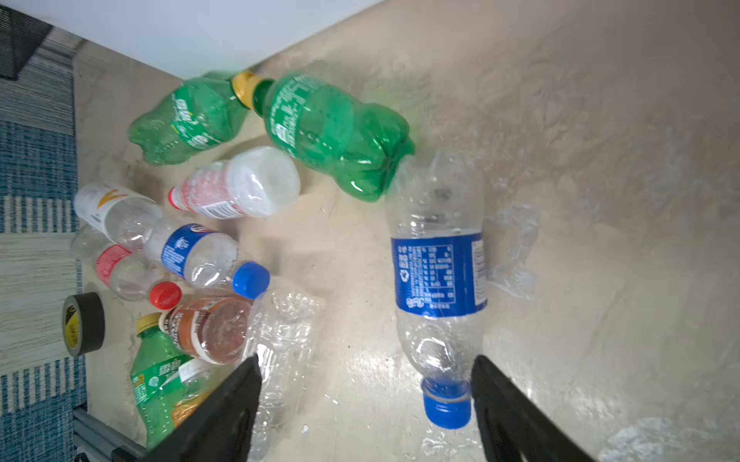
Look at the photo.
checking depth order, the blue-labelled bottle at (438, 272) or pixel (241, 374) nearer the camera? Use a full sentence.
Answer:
From the camera's viewpoint, the closer of the blue-labelled bottle at (438, 272) and pixel (241, 374) is pixel (241, 374).
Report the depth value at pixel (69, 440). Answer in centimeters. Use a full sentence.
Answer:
Looking through the camera, pixel (69, 440) is about 55.9 centimeters away.
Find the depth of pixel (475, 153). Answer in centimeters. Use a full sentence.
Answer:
The z-distance from the camera to pixel (475, 153) is 18.4 centimeters.
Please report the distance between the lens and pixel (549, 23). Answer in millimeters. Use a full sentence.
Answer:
From where the picture was taken, pixel (549, 23) is about 164 millimeters away.
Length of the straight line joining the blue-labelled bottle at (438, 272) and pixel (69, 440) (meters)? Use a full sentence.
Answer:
The blue-labelled bottle at (438, 272) and pixel (69, 440) are 0.893 meters apart.
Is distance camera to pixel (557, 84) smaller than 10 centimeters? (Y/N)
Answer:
N
